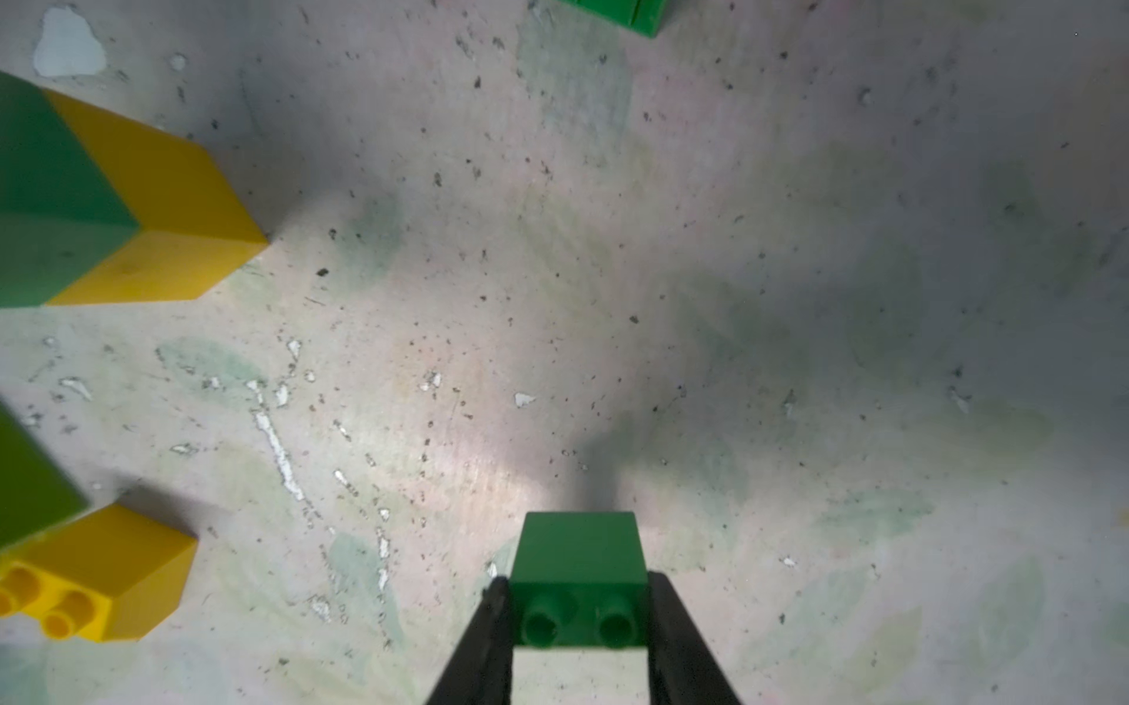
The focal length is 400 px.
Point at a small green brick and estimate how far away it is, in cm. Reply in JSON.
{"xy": [578, 581], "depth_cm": 8.5}
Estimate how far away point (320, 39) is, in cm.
11.8
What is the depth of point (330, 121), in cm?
12.2
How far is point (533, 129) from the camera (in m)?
0.123
